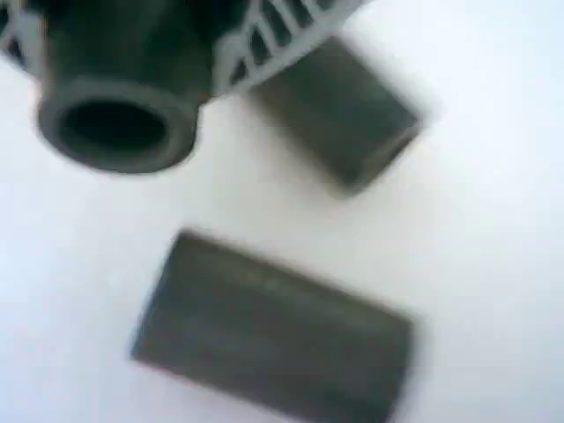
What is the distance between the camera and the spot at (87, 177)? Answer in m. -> 0.183
